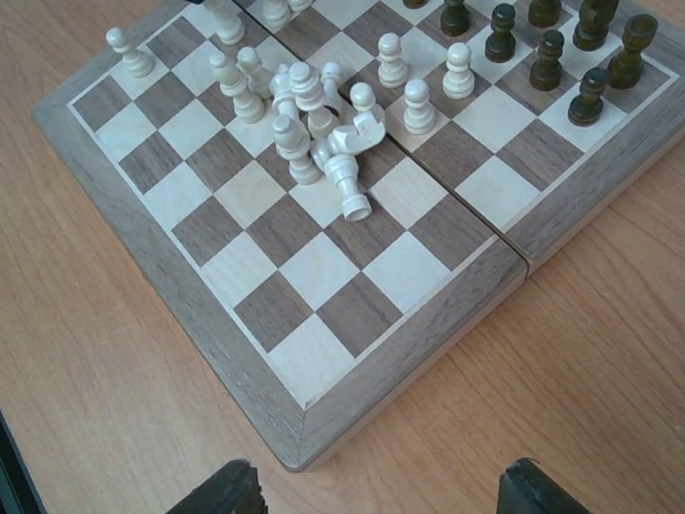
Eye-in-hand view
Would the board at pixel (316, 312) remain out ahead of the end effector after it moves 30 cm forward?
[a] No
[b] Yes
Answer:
a
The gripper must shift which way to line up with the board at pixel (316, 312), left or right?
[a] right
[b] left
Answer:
b
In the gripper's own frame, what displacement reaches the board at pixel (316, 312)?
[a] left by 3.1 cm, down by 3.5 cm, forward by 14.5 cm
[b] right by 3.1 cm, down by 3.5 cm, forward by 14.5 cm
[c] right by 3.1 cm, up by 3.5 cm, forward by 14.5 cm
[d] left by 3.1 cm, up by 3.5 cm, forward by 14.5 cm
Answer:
a
